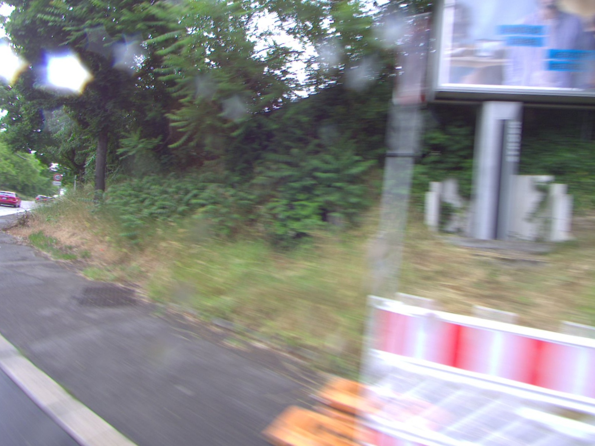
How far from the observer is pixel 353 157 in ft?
25.0

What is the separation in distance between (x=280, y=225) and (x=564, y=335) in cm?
510

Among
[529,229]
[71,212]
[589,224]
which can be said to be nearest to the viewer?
[589,224]

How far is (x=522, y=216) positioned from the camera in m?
6.99

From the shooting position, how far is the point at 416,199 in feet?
23.9

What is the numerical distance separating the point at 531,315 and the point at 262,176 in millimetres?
6240

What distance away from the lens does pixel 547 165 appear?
6.95 m

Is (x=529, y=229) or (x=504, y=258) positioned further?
(x=529, y=229)

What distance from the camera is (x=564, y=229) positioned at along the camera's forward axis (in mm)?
5880

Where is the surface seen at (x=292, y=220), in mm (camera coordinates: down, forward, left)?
(-56, 7664, 97)

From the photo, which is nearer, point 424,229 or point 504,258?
point 504,258

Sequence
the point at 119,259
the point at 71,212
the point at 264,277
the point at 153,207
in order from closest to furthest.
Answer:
the point at 264,277 < the point at 119,259 < the point at 153,207 < the point at 71,212

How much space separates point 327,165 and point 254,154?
287 cm

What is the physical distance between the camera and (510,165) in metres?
6.41

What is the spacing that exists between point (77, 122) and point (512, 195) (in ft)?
46.6

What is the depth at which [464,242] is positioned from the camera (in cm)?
639

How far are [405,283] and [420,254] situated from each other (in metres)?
1.17

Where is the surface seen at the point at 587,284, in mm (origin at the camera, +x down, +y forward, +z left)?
(798, 4783, -3908)

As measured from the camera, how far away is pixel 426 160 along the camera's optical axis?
25.7 feet

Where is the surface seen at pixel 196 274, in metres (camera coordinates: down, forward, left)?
(0.69, 5.20, 1.42)

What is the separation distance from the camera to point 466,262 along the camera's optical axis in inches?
230

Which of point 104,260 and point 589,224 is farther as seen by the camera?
point 104,260

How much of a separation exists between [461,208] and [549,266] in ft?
7.55
